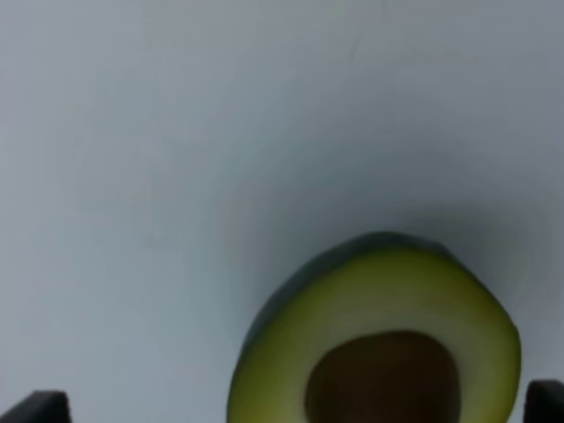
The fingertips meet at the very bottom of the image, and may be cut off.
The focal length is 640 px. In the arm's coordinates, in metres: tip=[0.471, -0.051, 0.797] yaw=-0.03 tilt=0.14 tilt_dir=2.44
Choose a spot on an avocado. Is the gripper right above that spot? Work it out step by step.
Avocado: pixel (373, 389)
Spot straight below the gripper: (298, 351)
Gap right in the picture ≈ 0.017 m
Gap up in the picture ≈ -0.004 m
Picture right, in the arm's axes = (cos(yaw), sin(yaw)) = (cos(-0.03), sin(-0.03)) = (1.000, -0.030)
Picture up, in the arm's axes = (-sin(yaw), cos(yaw)) = (0.030, 1.000)
Move = gap right × picture right + gap up × picture up = 0.017 × (1.000, -0.030) + (-0.004) × (0.030, 1.000) = (0.017, -0.005) m
New position = tip + move = (0.471, -0.051) + (0.017, -0.005) = (0.488, -0.056) m
Distance to move = √(0.017² + (-0.005)²) = 0.018 m
Lined up (within 0.02 m)? 0.018 < 0.02, so yes
